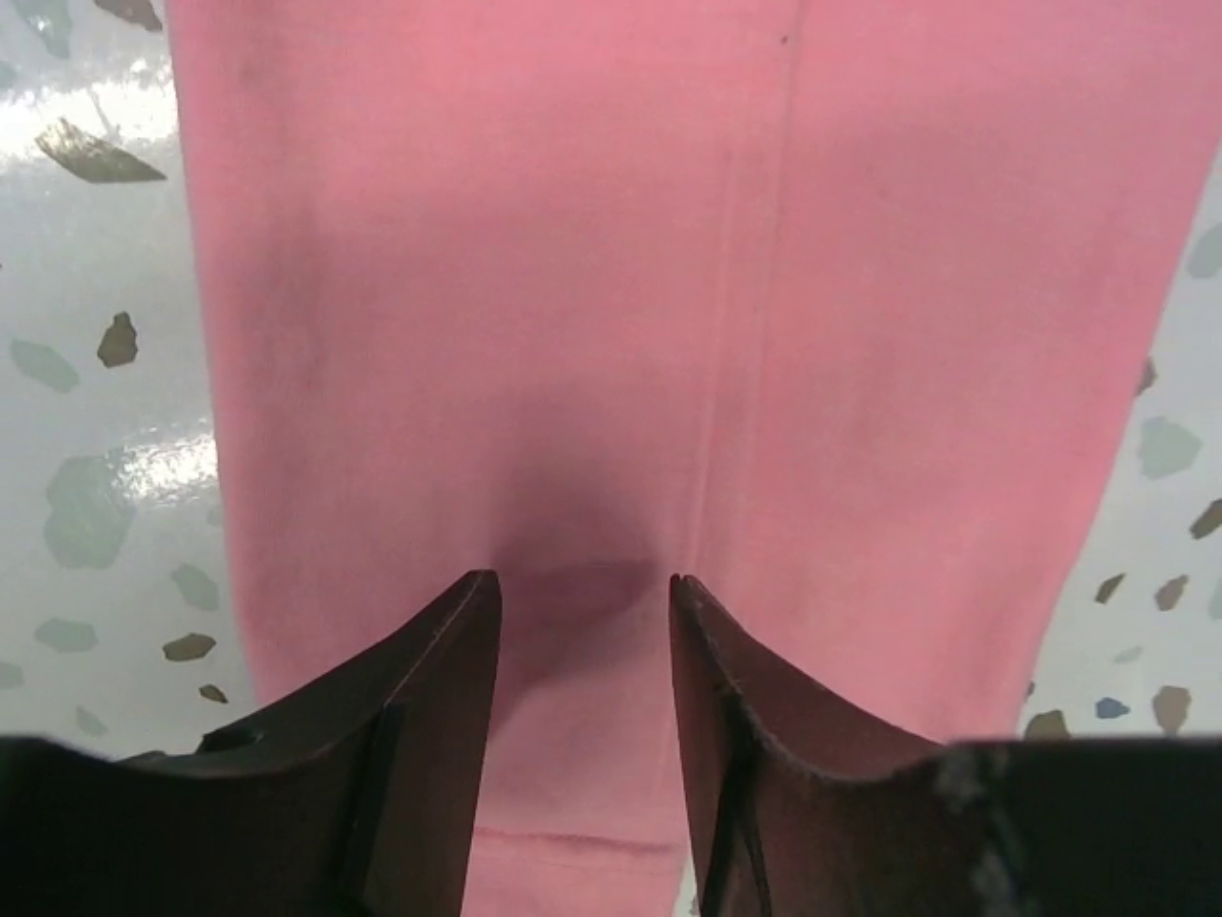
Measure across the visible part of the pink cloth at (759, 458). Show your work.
Actual span ≈ 20.1 cm
Edges: (222, 458), (1110, 458)
Apparent span = 1110 − 222 = 888 px
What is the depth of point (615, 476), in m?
0.159
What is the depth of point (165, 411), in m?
0.138
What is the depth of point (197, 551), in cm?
14.8
